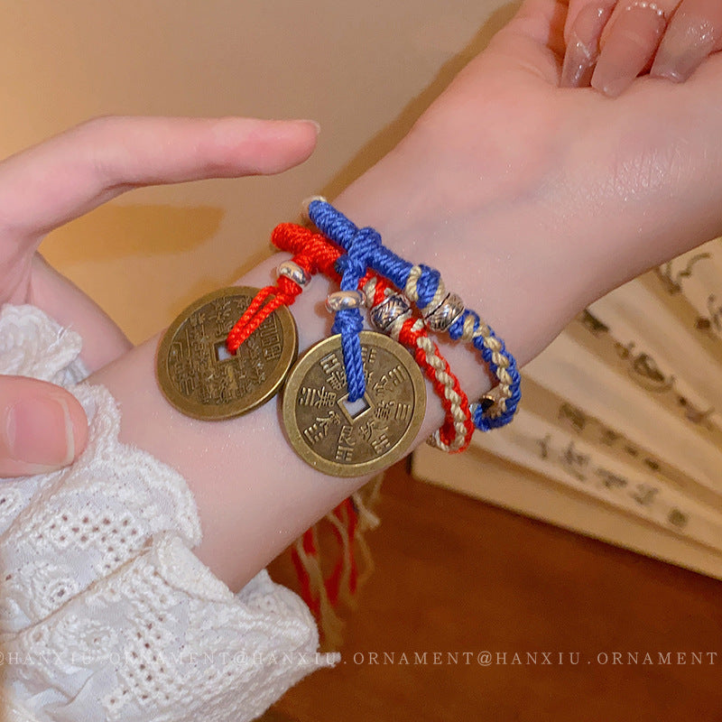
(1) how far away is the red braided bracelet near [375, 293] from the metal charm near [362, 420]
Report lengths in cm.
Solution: 2.4 cm
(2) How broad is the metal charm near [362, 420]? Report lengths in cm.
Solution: 2.8 cm
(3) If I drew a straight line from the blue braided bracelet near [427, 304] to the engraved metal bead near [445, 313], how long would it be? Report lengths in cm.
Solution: 0.4 cm
